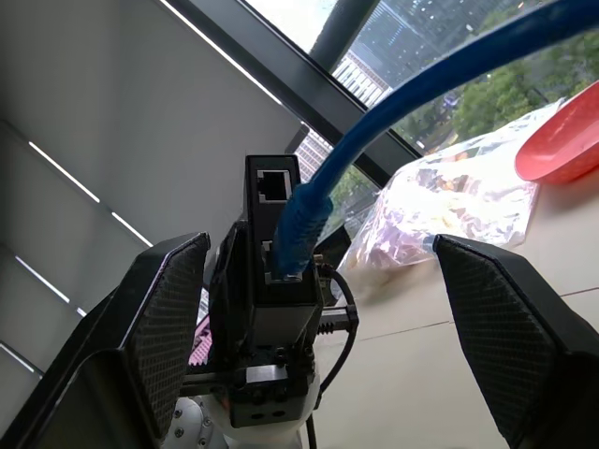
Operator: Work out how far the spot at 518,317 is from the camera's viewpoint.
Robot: Around 6.6 centimeters.
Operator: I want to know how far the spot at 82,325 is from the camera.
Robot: Around 6.2 centimeters.
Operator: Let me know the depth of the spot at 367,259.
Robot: Around 60.7 centimeters.
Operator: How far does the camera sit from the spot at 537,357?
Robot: Around 6.1 centimeters.
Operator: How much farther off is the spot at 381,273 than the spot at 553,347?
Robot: Around 51.9 centimeters.
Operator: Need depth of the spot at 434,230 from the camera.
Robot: Around 51.0 centimeters.
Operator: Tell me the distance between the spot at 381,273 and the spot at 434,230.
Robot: Around 11.2 centimeters.
